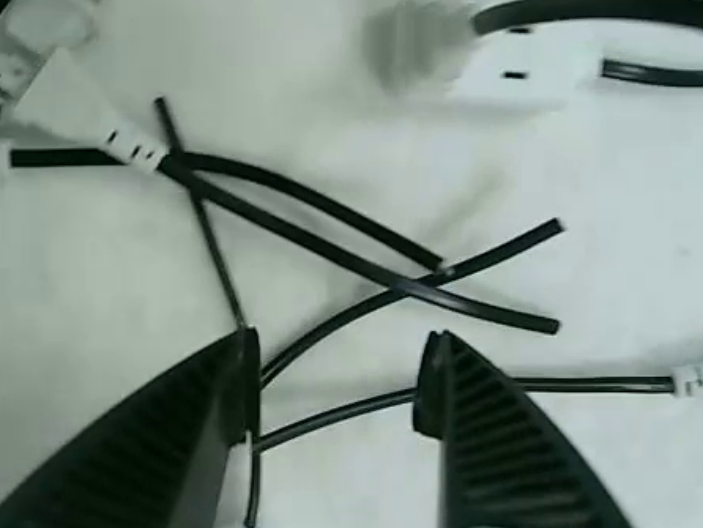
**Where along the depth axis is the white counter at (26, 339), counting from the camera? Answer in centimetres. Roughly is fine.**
Its depth is about 21 centimetres.

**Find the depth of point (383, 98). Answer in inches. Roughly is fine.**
About 8 inches from the camera.

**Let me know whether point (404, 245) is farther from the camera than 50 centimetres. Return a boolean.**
False

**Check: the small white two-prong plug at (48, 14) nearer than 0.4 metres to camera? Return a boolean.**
True

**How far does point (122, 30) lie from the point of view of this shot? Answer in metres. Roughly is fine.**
Estimated at 0.20 metres.

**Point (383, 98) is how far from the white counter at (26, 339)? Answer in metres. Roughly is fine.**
Best guess: 0.13 metres.

